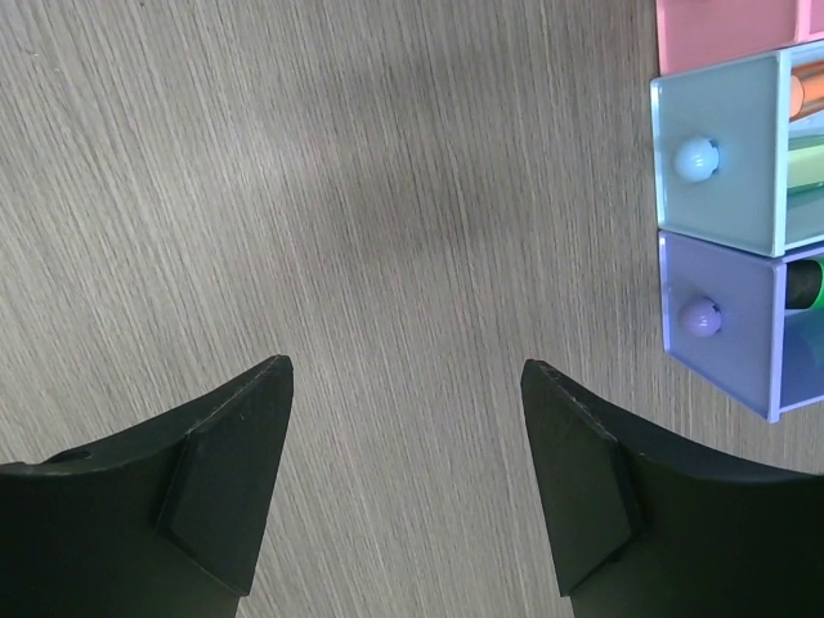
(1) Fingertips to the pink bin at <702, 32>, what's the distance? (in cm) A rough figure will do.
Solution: approximately 19 cm
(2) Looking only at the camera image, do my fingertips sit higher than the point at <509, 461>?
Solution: yes
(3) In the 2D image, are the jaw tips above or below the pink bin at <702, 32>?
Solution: below
